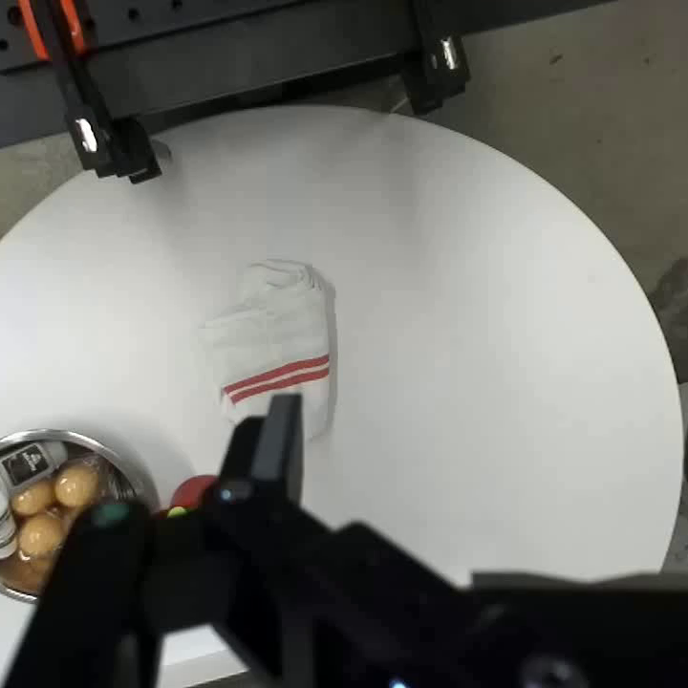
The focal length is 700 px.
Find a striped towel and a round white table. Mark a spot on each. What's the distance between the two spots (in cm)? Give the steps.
Striped towel: at (271, 349), depth ≈ 75.1 cm
Round white table: at (474, 333), depth ≈ 79.2 cm
Offset in the image plane ≈ 22.4 cm
Depth offset = 79.2 - 75.1 = 4.1 cm
Distance = sqrt(offset in the image plane^2 + depth offset^2) = sqrt(22.4^2 + 4.1^2) = 22.8 cm
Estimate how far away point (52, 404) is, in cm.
76.9
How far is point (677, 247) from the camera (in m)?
1.577
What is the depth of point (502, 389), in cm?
81.2
